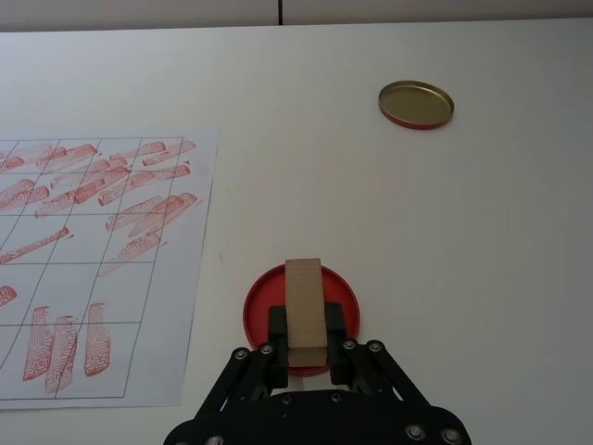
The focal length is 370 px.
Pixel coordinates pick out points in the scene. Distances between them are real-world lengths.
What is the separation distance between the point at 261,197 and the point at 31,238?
153mm

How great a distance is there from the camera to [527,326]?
209 millimetres

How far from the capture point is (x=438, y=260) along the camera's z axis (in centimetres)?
23.7

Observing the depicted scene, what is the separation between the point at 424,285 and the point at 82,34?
43.3 centimetres

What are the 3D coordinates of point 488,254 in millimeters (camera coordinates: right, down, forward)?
(126, 21, 240)

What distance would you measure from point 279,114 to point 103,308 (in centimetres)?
20.6

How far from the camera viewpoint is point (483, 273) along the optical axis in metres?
0.230

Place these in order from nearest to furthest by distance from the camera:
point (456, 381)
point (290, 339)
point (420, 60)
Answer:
1. point (290, 339)
2. point (456, 381)
3. point (420, 60)

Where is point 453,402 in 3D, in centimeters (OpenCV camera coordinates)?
(7.8, 9.0, 18.1)

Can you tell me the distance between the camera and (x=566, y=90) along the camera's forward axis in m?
0.358

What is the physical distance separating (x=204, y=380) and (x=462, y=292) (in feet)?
0.520

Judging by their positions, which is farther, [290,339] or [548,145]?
[548,145]

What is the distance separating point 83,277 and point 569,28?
571mm

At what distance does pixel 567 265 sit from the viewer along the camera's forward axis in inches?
9.29

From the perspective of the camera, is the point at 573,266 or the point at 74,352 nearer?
the point at 74,352

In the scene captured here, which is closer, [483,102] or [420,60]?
[483,102]

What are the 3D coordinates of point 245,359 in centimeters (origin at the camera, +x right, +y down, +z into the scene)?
(-2.1, 5.3, 14.2)

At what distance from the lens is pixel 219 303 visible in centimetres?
21.5

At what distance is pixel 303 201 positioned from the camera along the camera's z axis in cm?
26.4

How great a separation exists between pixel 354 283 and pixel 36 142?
0.274 m

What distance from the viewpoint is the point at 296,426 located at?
3.91 inches

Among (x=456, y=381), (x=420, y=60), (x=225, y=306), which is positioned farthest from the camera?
(x=420, y=60)

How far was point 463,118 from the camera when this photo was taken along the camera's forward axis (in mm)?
325
